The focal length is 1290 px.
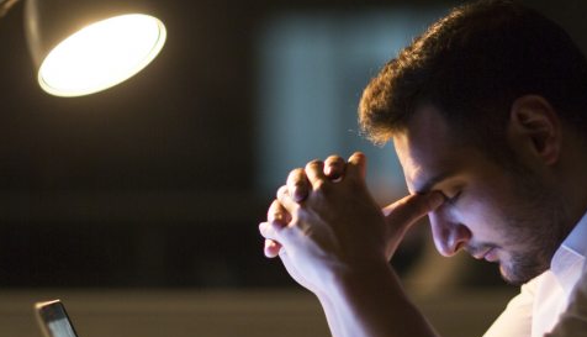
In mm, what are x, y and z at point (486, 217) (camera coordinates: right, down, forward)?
(217, 55, 1446)

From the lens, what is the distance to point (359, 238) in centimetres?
128

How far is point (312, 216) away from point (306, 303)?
4.62 feet

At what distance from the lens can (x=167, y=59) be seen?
316 cm

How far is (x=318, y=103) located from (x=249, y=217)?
946mm

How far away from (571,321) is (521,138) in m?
0.32

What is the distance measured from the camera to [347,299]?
122 centimetres

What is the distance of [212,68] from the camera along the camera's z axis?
30.4ft

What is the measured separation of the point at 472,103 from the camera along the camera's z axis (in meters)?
1.40

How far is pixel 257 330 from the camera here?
8.83ft

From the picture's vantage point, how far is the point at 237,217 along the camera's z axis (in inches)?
302

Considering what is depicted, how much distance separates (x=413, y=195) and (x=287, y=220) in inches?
6.9

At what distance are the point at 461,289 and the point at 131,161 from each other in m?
7.36

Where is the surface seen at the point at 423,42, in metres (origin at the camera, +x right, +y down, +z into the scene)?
(0.15, -0.14, 1.46)

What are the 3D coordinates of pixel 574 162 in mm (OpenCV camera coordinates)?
(311, -7, 1427)

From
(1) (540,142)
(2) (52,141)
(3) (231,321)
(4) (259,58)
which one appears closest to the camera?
(1) (540,142)

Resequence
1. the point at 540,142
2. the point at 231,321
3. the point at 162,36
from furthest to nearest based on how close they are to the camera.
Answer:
the point at 231,321 > the point at 162,36 > the point at 540,142

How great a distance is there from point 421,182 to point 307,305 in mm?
1272

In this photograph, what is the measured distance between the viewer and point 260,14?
379 inches

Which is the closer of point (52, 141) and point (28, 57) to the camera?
point (28, 57)

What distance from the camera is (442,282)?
9.27ft

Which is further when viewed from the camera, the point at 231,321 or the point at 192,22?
the point at 192,22
